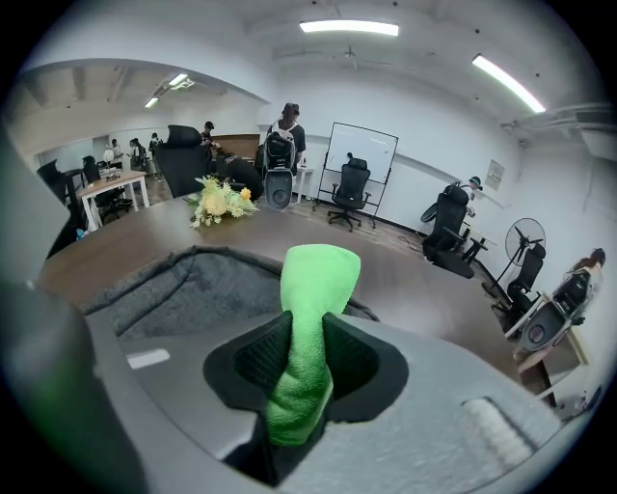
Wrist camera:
the cloth at 309,318-to-surface at 239,150 depth gap (centimeters) = 319.3
sensor-to-surface at 264,343 distance (centimeters) = 7.0
distance camera to the surface at 242,297 (centimeters) = 15.8
the surface at 394,159 camera depth (centimeters) = 233.6
